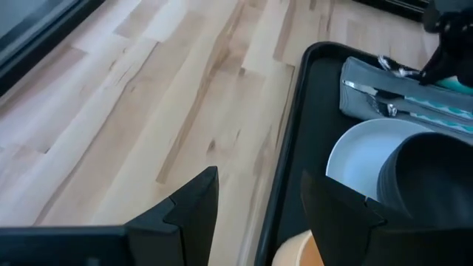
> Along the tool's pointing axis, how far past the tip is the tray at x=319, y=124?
25.2 centimeters.
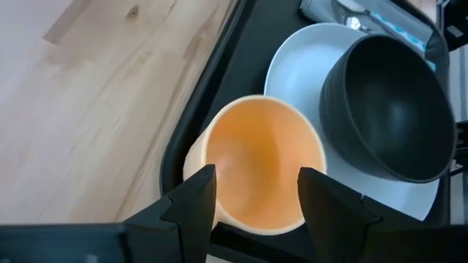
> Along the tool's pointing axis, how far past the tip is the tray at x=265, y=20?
23.2 centimeters.
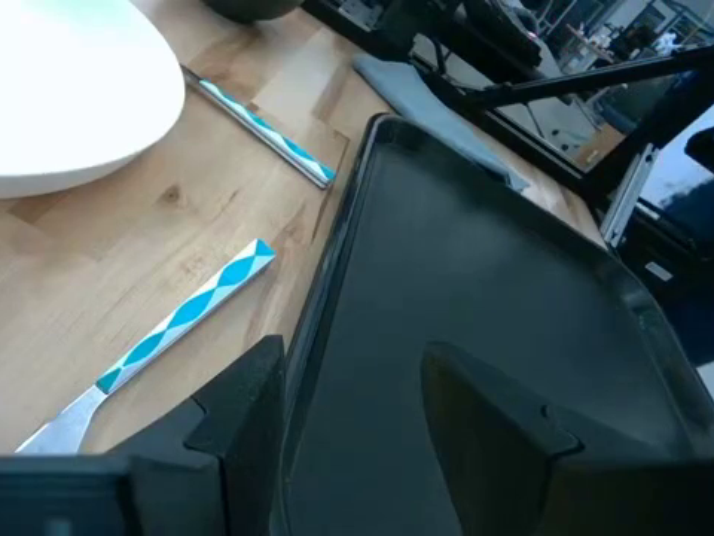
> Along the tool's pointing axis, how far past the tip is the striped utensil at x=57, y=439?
2.2 centimeters.
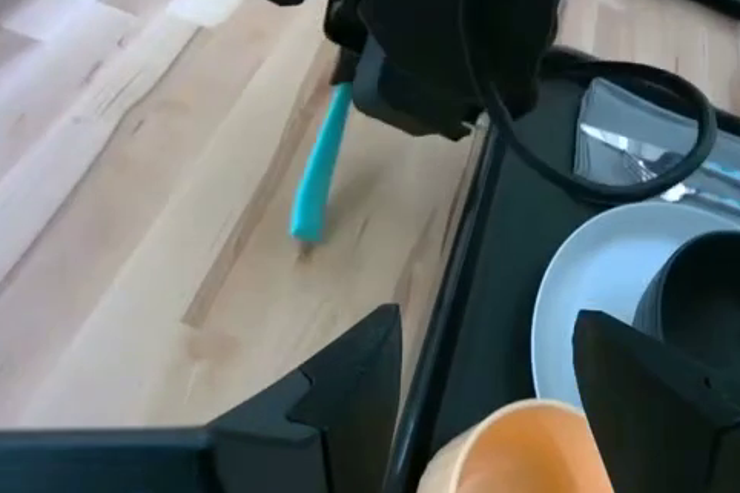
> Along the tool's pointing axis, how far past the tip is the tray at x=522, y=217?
26.2 centimeters.
